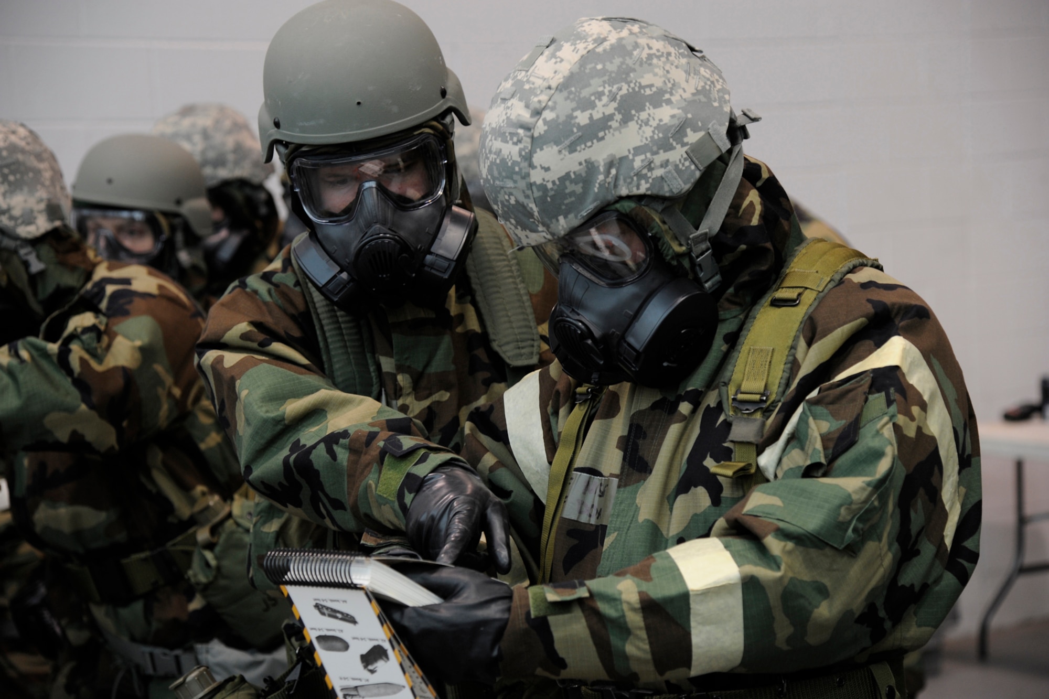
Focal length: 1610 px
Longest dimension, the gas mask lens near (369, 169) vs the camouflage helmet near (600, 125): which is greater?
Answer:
the camouflage helmet
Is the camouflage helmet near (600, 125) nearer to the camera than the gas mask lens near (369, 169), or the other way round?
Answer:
the camouflage helmet
